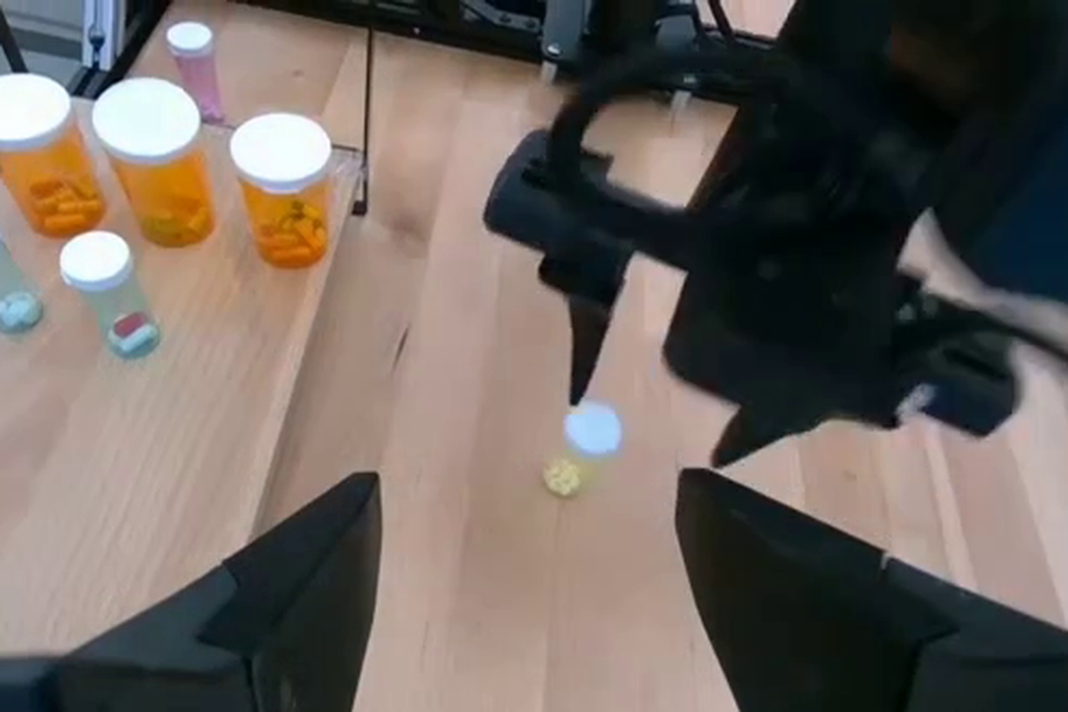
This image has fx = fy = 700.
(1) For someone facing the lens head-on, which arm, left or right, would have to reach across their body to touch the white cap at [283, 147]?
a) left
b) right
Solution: a)
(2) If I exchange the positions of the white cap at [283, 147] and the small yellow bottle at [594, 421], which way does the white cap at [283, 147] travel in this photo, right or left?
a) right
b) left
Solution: a)
